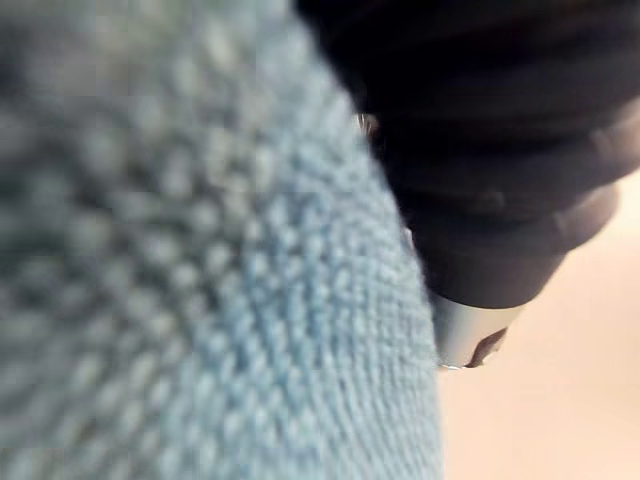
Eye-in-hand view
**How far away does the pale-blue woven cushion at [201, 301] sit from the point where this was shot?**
4.5 cm

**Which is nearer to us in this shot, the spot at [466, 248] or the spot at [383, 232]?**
The spot at [383, 232]

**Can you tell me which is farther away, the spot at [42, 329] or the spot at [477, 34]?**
The spot at [477, 34]

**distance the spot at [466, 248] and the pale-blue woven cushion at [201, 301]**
8.2 cm

